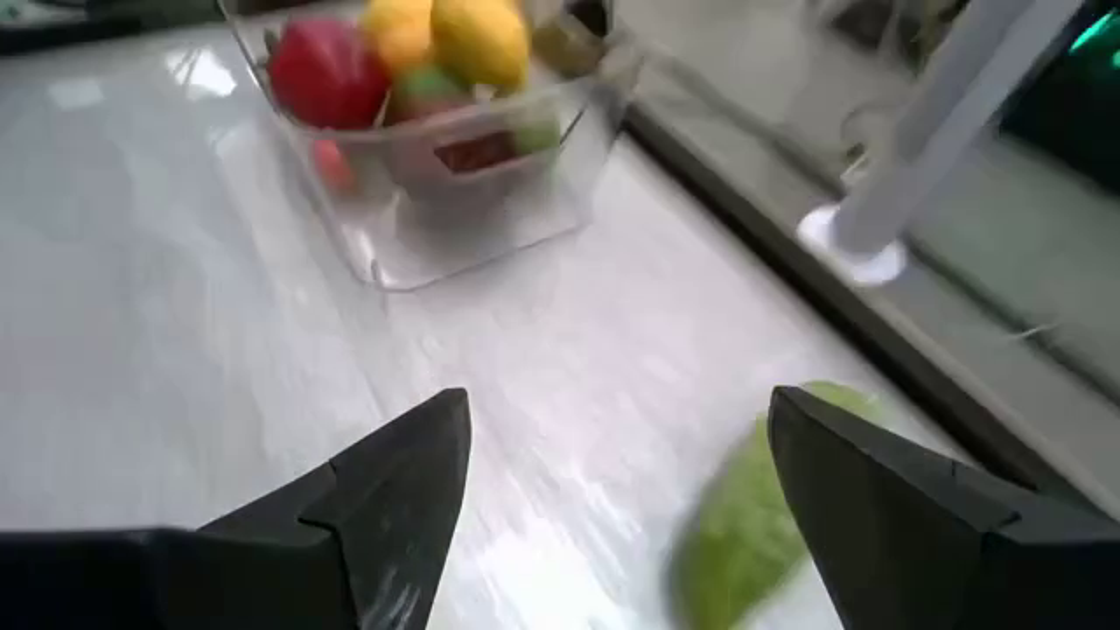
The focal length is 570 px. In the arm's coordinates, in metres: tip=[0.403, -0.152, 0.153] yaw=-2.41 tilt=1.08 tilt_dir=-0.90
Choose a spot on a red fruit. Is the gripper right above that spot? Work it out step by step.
Red fruit: pixel (328, 79)
Going straight down, the gripper lands at: (554, 620)
Gap right in the picture: about -0.145 m
Gap up in the picture: about 0.266 m
Picture right, in the arm's axes = (cos(yaw), sin(yaw)) = (cos(-2.41), sin(-2.41)) = (-0.744, -0.668)
Picture up, in the arm's axes = (-sin(yaw), cos(yaw)) = (0.668, -0.744)
Move = gap right * picture right + gap up * picture up = -0.145 * (-0.744, -0.668) + 0.266 * (0.668, -0.744) = (0.286, -0.101) m
Target = tip + move = (0.403, -0.152) + (0.286, -0.101) = (0.689, -0.253) m
Distance to move = sqrt(0.286^2 + (-0.101)^2) = 0.303 m
Lined up (within 0.02 m)? 0.303 >= 0.02, so no
